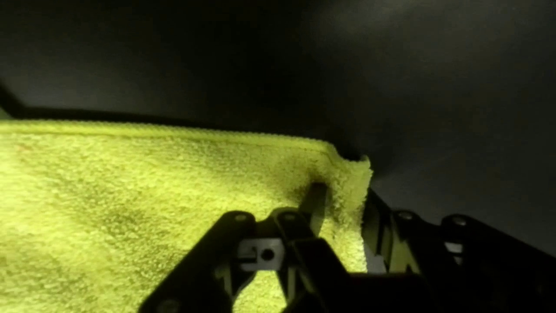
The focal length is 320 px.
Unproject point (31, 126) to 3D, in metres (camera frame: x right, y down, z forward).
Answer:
(-0.107, -0.014, 0.138)

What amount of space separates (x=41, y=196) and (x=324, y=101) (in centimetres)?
13.6

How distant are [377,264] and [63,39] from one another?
0.624ft

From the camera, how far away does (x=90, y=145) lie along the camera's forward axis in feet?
0.469

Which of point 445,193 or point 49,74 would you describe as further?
point 445,193

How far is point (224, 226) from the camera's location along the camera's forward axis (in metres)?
0.118

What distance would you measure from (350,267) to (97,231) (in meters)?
0.125

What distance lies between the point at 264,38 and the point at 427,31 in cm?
7.6

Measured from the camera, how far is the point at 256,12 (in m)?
0.140

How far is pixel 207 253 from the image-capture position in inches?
4.04

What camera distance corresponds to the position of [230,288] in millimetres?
116

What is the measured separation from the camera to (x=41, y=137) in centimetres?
13.9

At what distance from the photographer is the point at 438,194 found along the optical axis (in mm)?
175

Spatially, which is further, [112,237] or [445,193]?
[445,193]

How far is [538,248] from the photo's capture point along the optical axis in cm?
19.2

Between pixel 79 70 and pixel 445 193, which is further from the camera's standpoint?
pixel 445 193

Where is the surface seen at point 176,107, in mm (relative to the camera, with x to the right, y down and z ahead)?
(-48, -24, 148)

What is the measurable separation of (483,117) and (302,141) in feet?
0.313

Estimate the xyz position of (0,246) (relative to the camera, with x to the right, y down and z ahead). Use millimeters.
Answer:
(-126, 40, 144)

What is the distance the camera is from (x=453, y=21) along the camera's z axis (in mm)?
149

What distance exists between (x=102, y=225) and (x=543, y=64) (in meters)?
0.229
